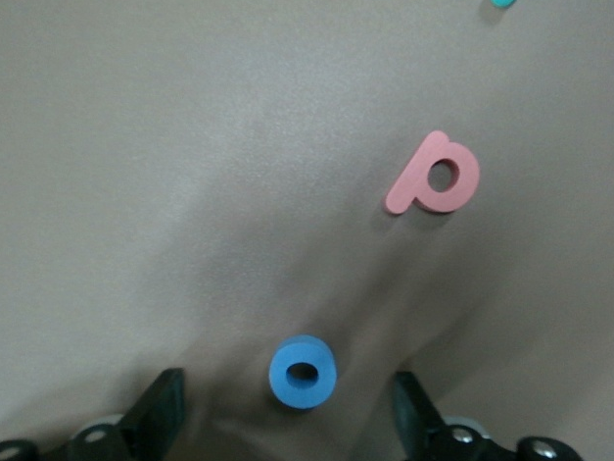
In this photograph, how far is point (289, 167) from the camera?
13.9 cm

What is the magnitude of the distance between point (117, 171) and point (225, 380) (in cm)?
8.8

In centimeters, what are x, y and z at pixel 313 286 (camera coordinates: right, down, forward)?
(0.3, 2.1, 14.1)

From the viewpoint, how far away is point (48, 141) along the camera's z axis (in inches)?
5.55

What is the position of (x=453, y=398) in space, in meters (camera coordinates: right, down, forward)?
(0.056, 0.064, 0.141)

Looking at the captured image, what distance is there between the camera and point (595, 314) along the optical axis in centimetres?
13.9

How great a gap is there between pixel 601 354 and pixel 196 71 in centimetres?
18.4

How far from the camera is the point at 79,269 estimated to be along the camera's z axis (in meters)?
0.143

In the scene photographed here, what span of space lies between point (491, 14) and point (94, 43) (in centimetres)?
14.4

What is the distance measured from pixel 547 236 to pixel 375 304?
69mm

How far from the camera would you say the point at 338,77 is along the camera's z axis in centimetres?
13.8

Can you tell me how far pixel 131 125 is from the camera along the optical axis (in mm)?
140

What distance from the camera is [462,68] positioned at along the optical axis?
0.137 m

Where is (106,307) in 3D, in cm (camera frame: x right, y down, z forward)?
(-7.6, 2.9, 14.3)

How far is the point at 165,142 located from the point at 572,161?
0.489 feet

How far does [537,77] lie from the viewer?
0.446 feet

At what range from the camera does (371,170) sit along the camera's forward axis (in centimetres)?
13.9

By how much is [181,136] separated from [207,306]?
63 millimetres
